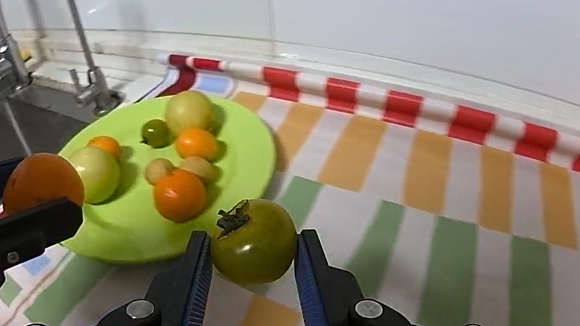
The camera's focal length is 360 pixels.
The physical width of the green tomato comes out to 2.7 cm.
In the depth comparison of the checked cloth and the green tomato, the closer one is the green tomato.
